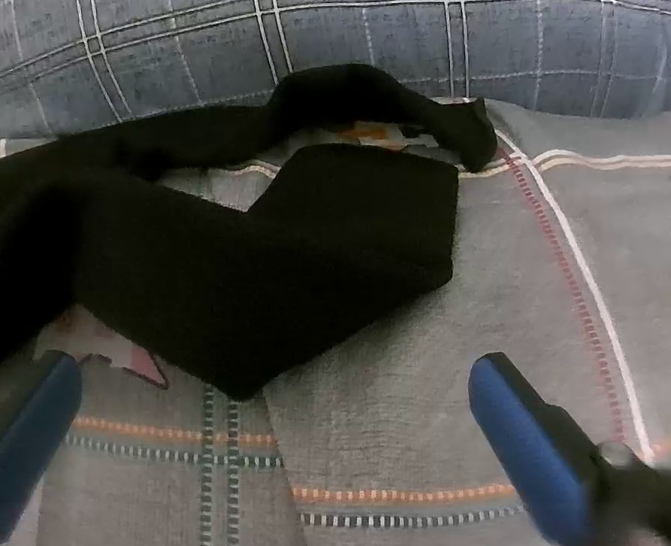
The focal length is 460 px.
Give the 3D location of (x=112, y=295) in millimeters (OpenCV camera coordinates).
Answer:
(-95, 12, 183)

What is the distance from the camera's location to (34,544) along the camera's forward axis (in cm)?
13.7

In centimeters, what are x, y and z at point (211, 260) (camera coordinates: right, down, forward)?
(-4.9, -0.5, 17.9)

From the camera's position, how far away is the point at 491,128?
1.027ft

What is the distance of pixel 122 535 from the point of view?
0.146 meters

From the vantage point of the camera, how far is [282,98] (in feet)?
0.939

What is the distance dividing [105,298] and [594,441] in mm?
219

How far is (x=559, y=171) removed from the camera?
0.283 meters

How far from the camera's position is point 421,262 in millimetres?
220

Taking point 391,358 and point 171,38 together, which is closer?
point 391,358

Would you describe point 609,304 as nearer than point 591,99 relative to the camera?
Yes

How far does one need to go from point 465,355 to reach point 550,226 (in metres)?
0.101

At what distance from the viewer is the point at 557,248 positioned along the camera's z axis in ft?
0.768

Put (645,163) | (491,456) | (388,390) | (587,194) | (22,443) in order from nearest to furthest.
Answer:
(22,443) → (491,456) → (388,390) → (587,194) → (645,163)

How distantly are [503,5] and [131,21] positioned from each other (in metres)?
0.323

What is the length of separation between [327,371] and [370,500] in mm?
59

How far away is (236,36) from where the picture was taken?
1.120 ft

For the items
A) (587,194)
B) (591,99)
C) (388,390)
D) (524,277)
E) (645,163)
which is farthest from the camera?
(591,99)

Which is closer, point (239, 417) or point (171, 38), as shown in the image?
point (239, 417)

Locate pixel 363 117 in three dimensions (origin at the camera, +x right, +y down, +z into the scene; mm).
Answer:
(21, -108, 314)

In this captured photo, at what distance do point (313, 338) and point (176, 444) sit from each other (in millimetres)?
71

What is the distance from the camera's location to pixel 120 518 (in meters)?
0.150

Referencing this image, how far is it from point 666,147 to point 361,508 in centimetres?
36.9
